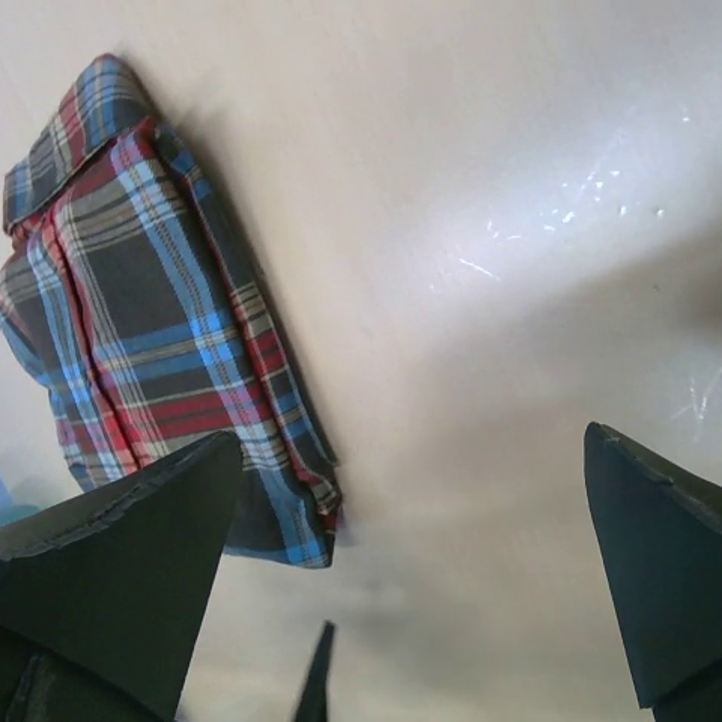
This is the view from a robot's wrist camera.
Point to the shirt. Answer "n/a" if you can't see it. [160, 333]
